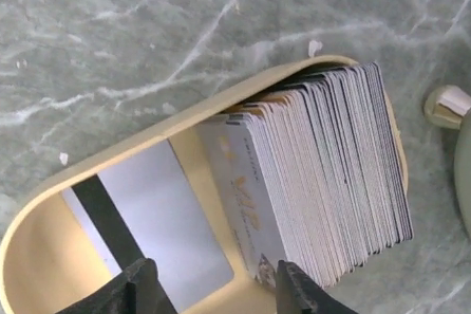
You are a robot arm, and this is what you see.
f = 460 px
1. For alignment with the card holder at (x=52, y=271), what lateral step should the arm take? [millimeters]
78 millimeters left
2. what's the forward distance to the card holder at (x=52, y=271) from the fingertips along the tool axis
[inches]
1.3 inches
